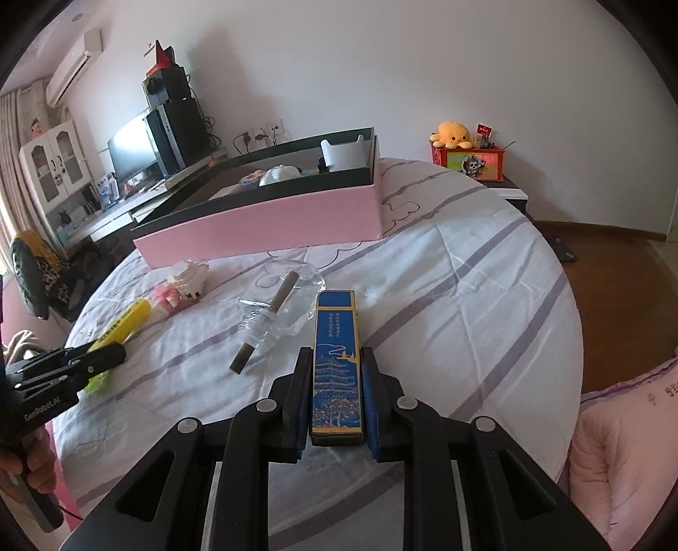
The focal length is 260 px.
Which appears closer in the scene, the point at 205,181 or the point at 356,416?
the point at 356,416

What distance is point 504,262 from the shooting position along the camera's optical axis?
5.78 inches

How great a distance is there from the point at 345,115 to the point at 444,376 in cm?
130.1

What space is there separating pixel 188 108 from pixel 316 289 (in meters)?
1.40

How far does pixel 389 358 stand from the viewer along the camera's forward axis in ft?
0.39

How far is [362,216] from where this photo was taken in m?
0.19

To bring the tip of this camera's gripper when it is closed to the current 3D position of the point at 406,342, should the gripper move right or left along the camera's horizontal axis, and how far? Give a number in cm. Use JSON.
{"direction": "right", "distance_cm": 3.5}

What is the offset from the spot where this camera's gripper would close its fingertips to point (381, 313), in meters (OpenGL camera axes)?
(0.025, 0.024, -0.010)

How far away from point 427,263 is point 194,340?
0.538 ft

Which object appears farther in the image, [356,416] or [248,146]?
[248,146]

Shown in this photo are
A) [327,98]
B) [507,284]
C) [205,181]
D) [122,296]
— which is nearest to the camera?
[507,284]

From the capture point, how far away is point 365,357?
0.343ft

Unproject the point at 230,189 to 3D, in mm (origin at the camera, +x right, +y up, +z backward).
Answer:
(-148, 146, -336)

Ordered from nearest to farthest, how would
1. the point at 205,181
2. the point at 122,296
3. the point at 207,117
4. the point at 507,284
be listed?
the point at 507,284
the point at 122,296
the point at 205,181
the point at 207,117

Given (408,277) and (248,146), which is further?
(248,146)

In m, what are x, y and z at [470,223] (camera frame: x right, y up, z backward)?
(0.112, 0.055, -0.188)

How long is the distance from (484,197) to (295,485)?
277mm

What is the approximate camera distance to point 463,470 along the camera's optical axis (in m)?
0.06

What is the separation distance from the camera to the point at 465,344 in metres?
0.11

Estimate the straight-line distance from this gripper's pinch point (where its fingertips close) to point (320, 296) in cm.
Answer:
3.5

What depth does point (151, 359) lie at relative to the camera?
15.1cm

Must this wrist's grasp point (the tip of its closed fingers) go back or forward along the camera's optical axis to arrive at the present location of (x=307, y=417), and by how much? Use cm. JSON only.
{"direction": "back", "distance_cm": 4.7}

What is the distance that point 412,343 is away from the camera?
12.1 centimetres

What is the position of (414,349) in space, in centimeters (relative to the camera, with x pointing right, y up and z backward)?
(3.9, -2.8, -11.8)

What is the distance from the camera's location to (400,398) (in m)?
0.08

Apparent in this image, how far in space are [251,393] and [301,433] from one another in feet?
0.19

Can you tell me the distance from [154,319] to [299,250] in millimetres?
142
